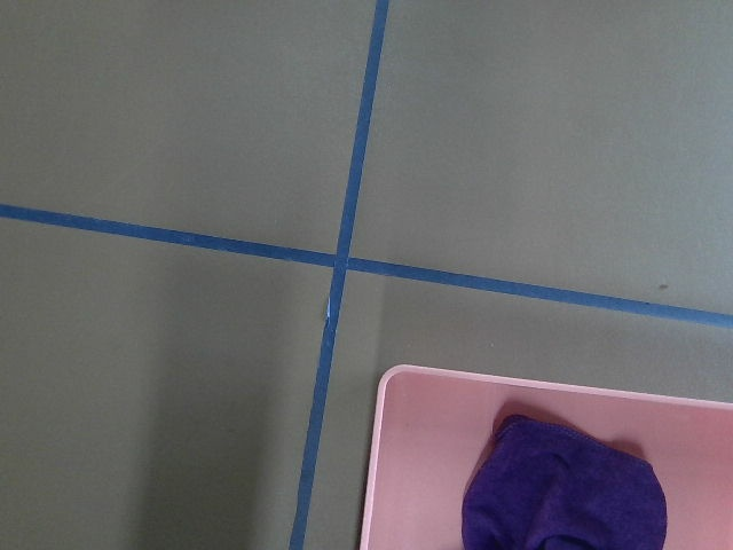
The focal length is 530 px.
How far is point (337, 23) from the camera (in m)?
0.437
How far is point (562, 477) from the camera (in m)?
0.395
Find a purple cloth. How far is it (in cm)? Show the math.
Position in the image: (553, 489)
Edge pixels: (472, 482), (657, 482)
Size in pixels = 657 - 472 = 185 px
Physical size ≈ 13.7 cm
Depth = focal length * physical size / size in pixels = 530 * 13.7 / 185 = 39.2 cm
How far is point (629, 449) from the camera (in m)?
0.411
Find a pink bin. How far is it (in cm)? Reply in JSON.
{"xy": [436, 418], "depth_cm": 40.6}
